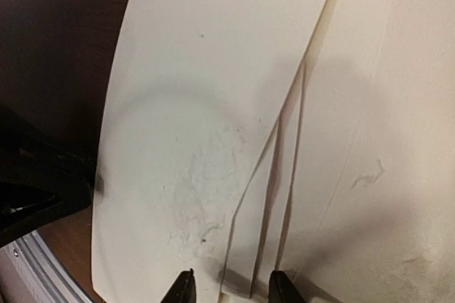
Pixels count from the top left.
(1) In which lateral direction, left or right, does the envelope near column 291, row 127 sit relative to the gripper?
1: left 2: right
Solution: 2: right
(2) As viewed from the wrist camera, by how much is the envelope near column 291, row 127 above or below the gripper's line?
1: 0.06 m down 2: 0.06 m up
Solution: 2: 0.06 m up
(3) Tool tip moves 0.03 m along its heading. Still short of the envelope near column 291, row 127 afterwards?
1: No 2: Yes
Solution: 1: No
